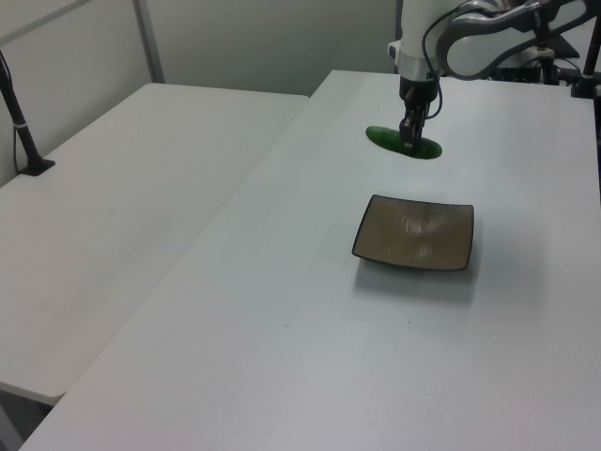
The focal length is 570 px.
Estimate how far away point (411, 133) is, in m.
1.134
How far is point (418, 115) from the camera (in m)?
1.142
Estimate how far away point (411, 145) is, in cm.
118.7
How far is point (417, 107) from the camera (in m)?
1.125
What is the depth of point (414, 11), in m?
0.986
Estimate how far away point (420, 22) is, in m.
0.991
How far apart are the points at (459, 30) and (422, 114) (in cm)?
24.8
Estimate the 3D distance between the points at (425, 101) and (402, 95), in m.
0.048
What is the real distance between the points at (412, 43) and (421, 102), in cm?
12.4
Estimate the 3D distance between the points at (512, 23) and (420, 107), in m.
0.286
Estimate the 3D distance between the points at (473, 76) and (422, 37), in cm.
13.0
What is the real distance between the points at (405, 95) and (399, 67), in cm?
5.7
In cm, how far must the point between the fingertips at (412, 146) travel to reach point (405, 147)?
3.8
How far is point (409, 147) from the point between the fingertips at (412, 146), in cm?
4.0
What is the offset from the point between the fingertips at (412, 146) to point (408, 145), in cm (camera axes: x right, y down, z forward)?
-1.5, 0.3, -3.9
